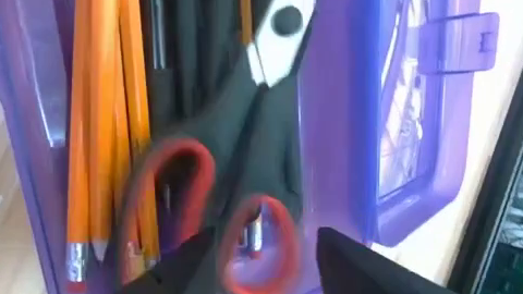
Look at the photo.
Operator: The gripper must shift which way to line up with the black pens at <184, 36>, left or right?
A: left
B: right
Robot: A: left
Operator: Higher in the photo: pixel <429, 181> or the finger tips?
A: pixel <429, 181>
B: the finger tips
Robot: A: pixel <429, 181>
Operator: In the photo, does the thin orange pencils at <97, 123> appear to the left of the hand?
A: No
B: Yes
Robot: B: Yes
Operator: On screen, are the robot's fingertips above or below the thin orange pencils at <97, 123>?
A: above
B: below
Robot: B: below
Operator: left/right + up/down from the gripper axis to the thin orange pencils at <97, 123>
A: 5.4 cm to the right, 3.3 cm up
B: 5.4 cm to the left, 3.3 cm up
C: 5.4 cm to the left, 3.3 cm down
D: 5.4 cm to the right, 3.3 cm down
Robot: B: 5.4 cm to the left, 3.3 cm up
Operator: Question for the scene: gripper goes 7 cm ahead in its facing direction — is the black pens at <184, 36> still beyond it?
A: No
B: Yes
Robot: A: No
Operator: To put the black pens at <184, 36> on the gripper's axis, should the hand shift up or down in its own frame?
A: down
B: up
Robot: B: up
